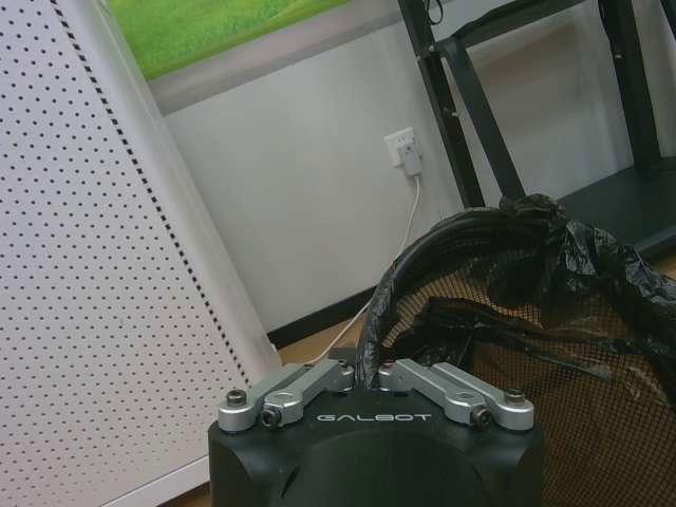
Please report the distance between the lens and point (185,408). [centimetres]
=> roughly 64.2 cm
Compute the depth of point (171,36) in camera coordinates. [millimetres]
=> roughly 990 mm
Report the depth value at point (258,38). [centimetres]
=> roughly 102.3 cm
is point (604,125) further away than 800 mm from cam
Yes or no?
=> yes
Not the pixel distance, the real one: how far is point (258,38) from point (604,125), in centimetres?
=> roughly 102.0 cm
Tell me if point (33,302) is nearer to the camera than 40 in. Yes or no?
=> yes
